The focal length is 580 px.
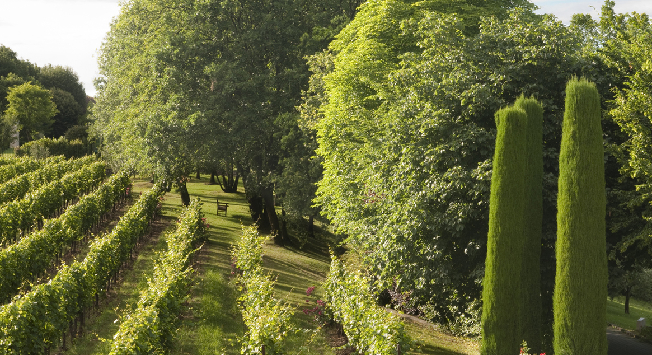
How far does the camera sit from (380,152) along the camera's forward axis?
18071 millimetres

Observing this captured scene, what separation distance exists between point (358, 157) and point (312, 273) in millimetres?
7422

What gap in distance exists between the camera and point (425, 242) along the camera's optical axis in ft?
48.2

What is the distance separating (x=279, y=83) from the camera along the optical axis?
2833 centimetres

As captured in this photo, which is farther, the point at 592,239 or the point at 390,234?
the point at 390,234

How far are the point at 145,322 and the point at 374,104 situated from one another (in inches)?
594

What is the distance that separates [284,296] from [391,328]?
29.0 feet

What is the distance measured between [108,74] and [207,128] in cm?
1587

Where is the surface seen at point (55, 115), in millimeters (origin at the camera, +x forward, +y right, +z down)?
(75513, -34936, -8049)

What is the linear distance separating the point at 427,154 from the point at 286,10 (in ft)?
54.2

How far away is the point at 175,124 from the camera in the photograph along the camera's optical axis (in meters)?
26.7

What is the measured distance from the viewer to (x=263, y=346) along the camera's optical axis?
8.90 meters

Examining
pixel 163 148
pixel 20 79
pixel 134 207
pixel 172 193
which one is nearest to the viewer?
pixel 134 207

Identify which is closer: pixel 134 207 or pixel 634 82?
pixel 634 82

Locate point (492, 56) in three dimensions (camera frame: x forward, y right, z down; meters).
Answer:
(15.24, 4.40, -3.19)

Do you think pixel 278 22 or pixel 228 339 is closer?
pixel 228 339

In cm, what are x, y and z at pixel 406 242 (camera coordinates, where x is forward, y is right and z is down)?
(1502, 209, 170)

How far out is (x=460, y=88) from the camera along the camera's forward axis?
48.1 feet

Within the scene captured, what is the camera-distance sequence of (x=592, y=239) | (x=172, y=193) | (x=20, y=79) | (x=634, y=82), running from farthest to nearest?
(x=20, y=79), (x=172, y=193), (x=634, y=82), (x=592, y=239)

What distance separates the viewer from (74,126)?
73039 mm

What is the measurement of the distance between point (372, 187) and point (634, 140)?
7061 millimetres

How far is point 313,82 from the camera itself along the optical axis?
2537cm

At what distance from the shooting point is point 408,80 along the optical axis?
1716 centimetres
